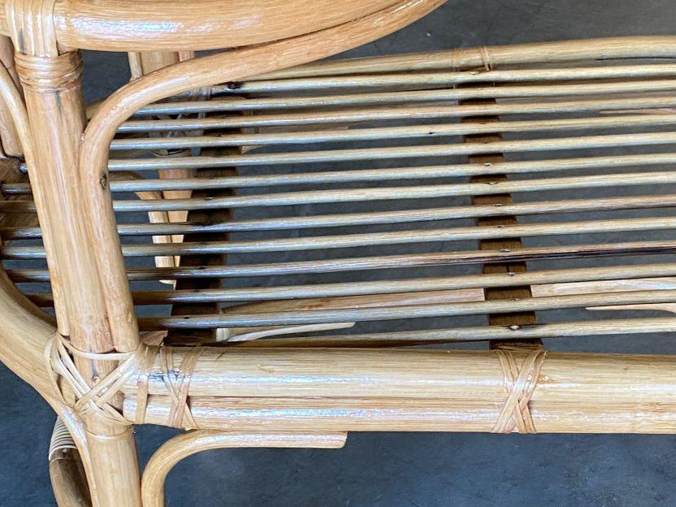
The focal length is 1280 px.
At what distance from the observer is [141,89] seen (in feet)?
2.83

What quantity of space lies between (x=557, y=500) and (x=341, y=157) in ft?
1.66

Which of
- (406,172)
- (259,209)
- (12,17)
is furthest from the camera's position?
(259,209)

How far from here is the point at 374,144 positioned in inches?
57.3

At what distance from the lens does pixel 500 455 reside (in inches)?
60.5

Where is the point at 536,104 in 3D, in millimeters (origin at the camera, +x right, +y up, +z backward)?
(201, 150, -1307)

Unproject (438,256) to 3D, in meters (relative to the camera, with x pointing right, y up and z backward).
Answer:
(0.09, 0.00, -1.14)

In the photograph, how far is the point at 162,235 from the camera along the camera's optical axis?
127cm

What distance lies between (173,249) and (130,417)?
0.64 ft

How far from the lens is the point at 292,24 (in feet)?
2.82

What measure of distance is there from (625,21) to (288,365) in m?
1.62

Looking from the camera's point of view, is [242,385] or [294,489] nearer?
[242,385]

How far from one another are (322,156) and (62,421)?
0.37m

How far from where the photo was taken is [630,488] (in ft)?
4.83

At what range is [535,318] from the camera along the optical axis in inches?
41.7

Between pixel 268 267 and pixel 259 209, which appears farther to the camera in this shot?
pixel 259 209

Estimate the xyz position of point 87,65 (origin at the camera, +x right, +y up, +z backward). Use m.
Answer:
(-0.45, 0.34, -2.36)

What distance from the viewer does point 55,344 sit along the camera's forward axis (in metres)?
1.02

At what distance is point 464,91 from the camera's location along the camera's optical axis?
1314 mm

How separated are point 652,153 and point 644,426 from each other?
43.6 inches

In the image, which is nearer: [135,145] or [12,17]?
[12,17]

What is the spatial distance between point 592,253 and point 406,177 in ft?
0.63

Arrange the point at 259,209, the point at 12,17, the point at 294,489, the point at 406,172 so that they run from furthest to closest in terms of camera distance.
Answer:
the point at 259,209 → the point at 294,489 → the point at 406,172 → the point at 12,17
